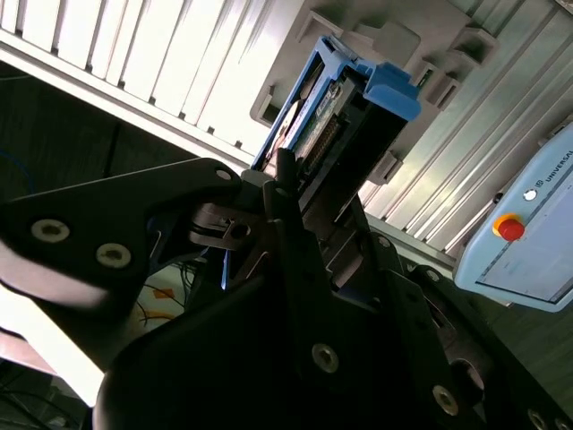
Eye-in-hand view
range to the disk located at <346, 122> (millimetres): 128
the grey holder plate located at <376, 35> or the spot at <54, 356> farther away: grey holder plate located at <376, 35>
the spot at <550, 374> farther than the pendant located at <527, 233> by (millimetres): 1550
